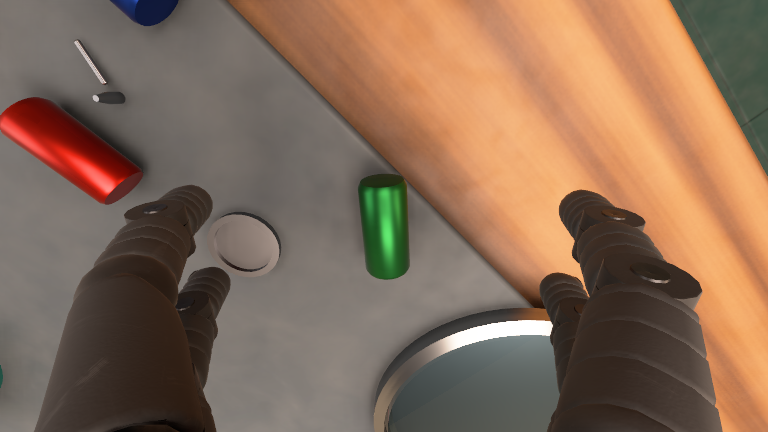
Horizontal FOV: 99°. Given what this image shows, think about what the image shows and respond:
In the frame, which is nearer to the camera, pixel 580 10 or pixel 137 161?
pixel 580 10

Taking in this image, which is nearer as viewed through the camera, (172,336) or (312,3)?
(172,336)

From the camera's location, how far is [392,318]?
8.97 inches

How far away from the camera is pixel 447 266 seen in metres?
0.21

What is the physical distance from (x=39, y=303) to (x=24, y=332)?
0.117 feet

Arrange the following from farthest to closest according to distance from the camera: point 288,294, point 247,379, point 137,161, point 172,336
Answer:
point 247,379 → point 288,294 → point 137,161 → point 172,336

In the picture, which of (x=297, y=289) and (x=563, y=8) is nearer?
(x=563, y=8)

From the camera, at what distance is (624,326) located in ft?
0.19

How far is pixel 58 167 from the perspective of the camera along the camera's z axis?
0.16 metres

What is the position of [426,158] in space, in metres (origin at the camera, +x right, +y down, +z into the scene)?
(0.025, -0.034, 0.197)

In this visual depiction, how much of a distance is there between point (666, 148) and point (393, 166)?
15.7cm

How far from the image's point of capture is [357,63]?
0.580 feet

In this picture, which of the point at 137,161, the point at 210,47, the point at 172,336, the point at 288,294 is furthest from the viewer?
the point at 288,294

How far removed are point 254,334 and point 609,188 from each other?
254 mm

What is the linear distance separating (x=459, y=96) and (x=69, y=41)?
0.645ft

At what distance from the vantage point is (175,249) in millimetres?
90

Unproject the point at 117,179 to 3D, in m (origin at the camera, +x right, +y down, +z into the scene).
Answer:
(-0.135, -0.018, 0.168)

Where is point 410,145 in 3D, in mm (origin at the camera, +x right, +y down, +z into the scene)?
(15, -41, 194)

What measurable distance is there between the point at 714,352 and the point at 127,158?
421mm

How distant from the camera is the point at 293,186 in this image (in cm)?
19.0

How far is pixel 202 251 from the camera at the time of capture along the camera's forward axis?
210mm

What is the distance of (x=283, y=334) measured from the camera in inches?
9.32

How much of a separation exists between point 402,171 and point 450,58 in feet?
0.22
